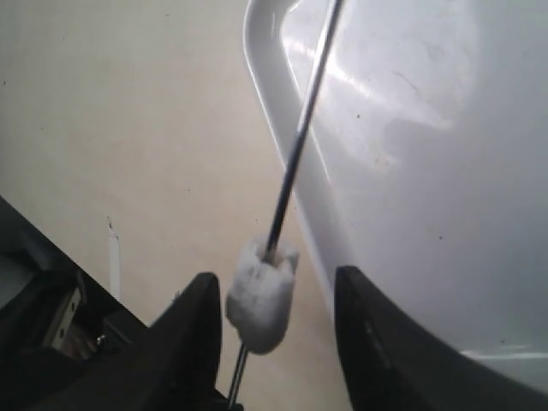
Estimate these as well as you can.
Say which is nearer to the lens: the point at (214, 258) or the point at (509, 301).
Going with the point at (509, 301).
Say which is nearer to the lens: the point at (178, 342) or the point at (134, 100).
Going with the point at (178, 342).
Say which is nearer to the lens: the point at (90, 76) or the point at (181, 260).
Going with the point at (181, 260).
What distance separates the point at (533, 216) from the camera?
About 5.5 inches from the camera.
